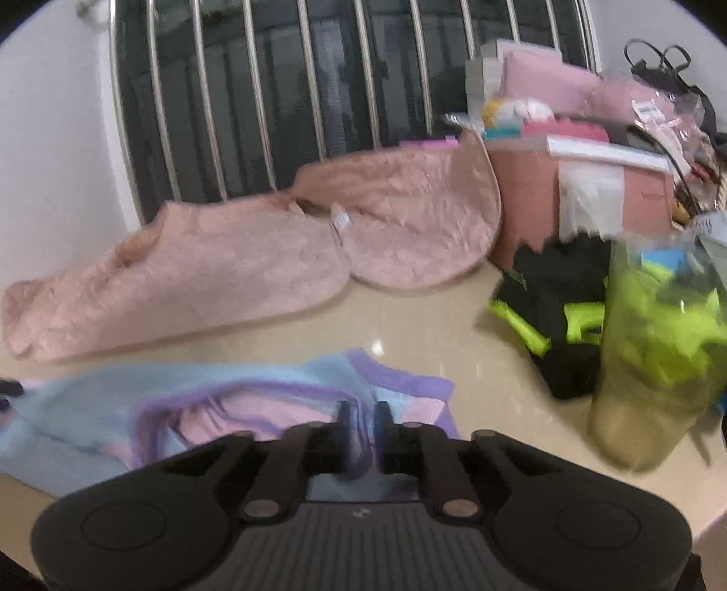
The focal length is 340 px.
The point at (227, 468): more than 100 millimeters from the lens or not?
No.
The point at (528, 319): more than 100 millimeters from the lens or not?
Yes.
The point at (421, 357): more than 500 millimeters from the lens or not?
No.
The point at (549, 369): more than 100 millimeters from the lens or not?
Yes.
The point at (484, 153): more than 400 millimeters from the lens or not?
No.
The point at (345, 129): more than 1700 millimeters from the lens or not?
No.
